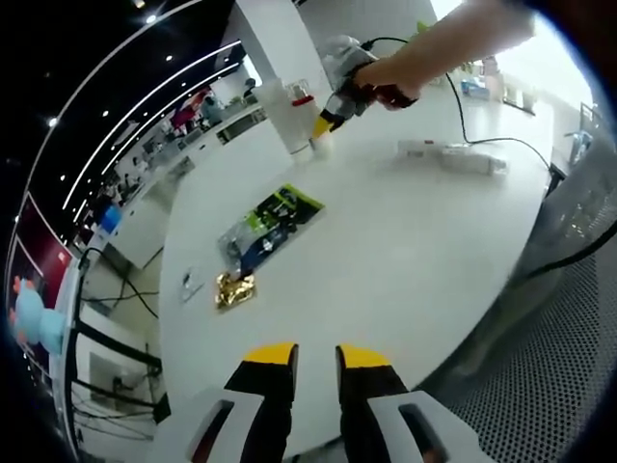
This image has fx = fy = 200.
camera range to the crumpled gold foil wrapper: 244 millimeters.
pixel of the flat glossy green-and-black packet: 267,224
the tabletop located at 405,251 distance from lens: 197 millimeters.
